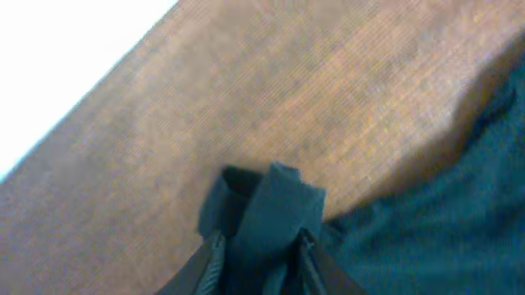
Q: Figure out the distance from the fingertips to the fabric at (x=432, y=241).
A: 2.7 inches
